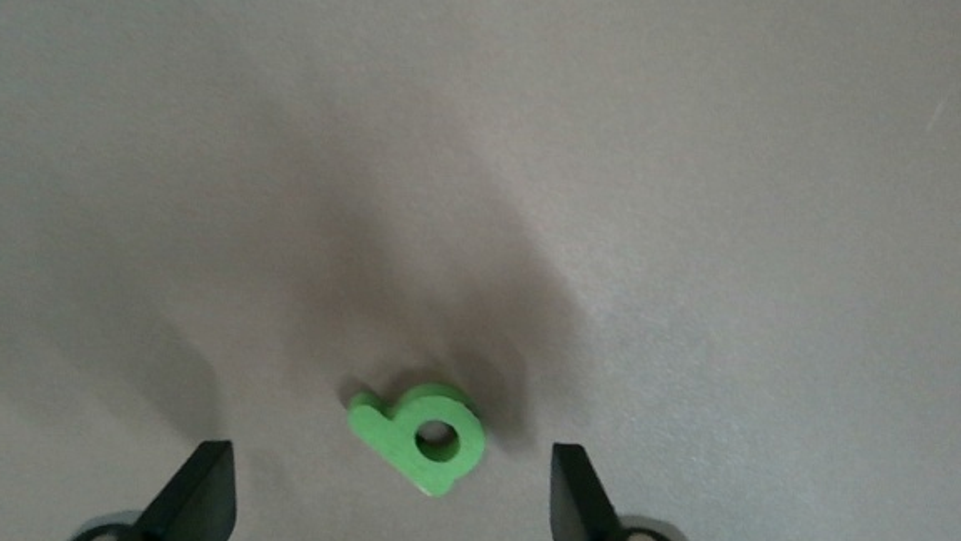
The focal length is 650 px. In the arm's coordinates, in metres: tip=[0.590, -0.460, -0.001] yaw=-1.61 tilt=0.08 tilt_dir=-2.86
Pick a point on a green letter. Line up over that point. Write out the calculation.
Green letter: at (422, 434)
Going straight down, the gripper lands at: (392, 481)
Error right in the picture ≈ 0.008 m
Error up in the picture ≈ 0.014 m
Picture right, in the arm's axes = (cos(yaw), sin(yaw)) = (cos(-1.61), sin(-1.61)) = (-0.039, -0.999)
Picture up, in the arm's axes = (-sin(yaw), cos(yaw)) = (0.999, -0.039)
Move = error right × picture right + error up × picture up = 0.008 × (-0.039, -0.999) + 0.014 × (0.999, -0.039) = (0.014, -0.009) m
Target = tip + move = (0.590, -0.460) + (0.014, -0.009) = (0.604, -0.469) m
Length of the move = √(0.014² + (-0.009)²) = 0.017 m
Lined up before the move (within 0.02 m)? 0.017 < 0.02, so yes
